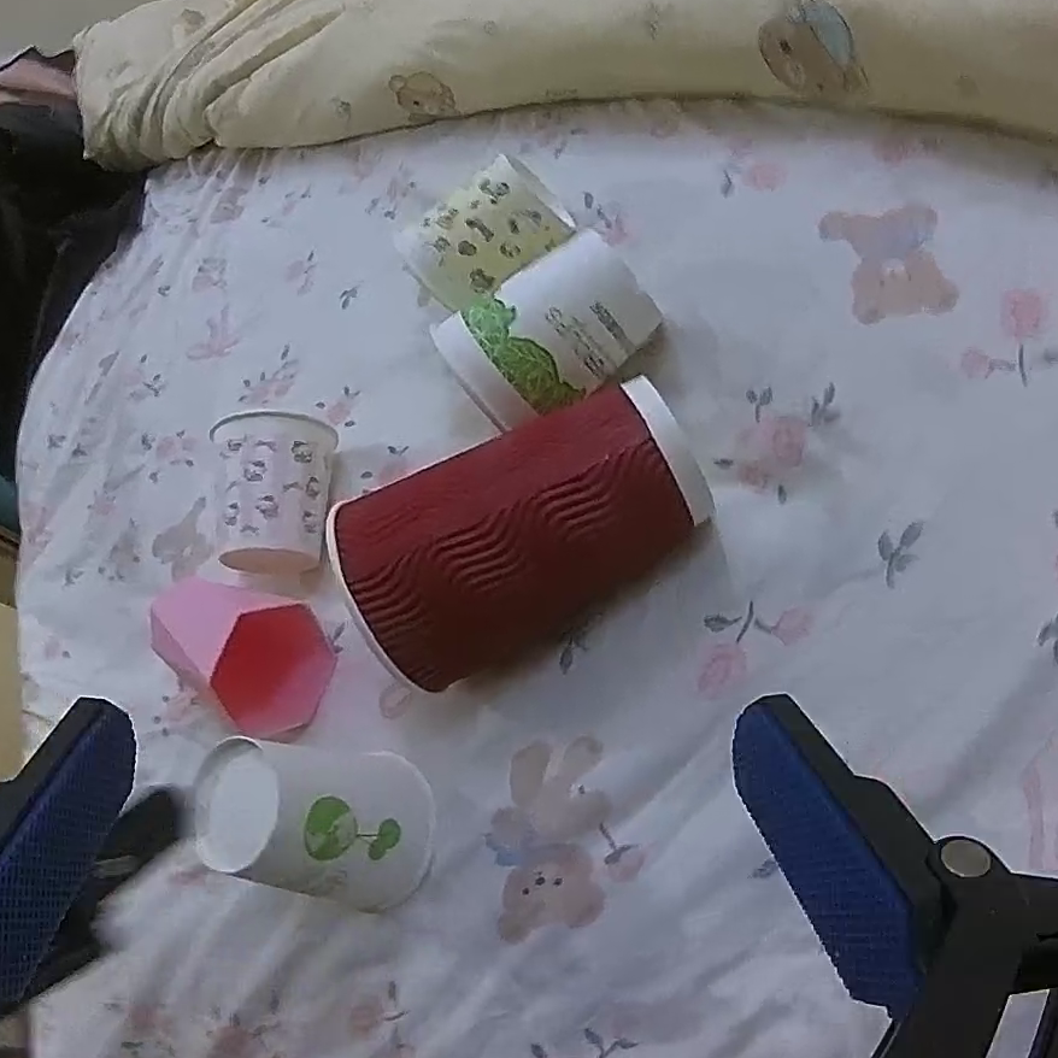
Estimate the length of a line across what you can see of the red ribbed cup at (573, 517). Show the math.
Real size ≈ 12.7 cm
Opposite edges: (356, 612), (696, 464)
Size in pixels = √((696 - 356)² + (612 - 464)²) = 371 px
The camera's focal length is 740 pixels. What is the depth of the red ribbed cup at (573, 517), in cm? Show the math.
Depth = focal length · real size / size in pixels = 740 · 12.7 / 371 = 25.3 cm
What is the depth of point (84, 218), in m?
1.01
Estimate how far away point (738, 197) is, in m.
0.30
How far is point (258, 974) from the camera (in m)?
0.29
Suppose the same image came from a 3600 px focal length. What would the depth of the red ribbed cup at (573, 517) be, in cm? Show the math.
Depth = focal length · real size / size in pixels = 3600 · 12.7 / 371 = 123.2 cm
